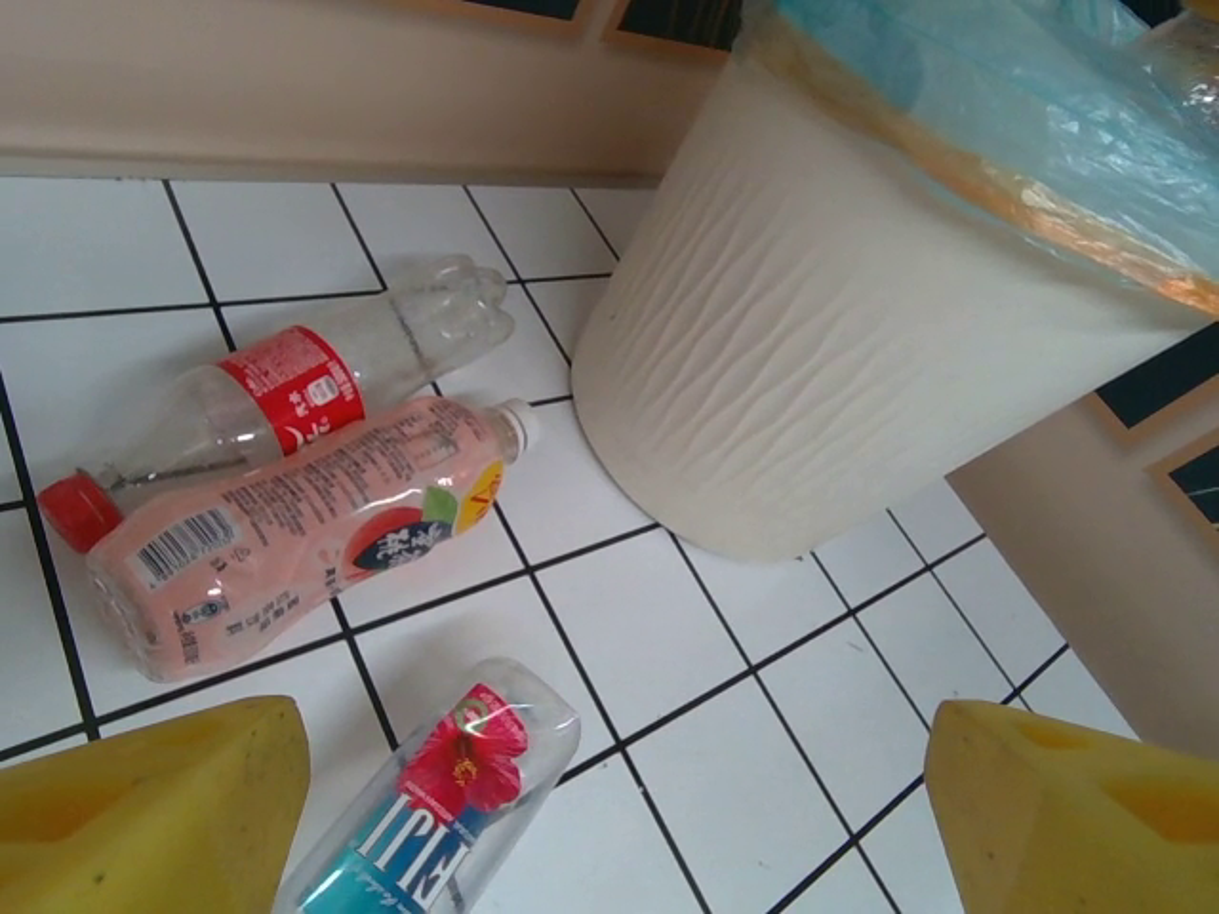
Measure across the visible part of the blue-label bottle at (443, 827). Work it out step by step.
Real span ≈ 6.0 cm
Endpoints: (379, 771), (494, 872)
Span in the image = √((494 - 379)² + (872 - 771)²) = 153 px
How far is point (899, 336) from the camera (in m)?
0.299
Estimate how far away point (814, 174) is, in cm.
28.5
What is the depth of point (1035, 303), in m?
0.269
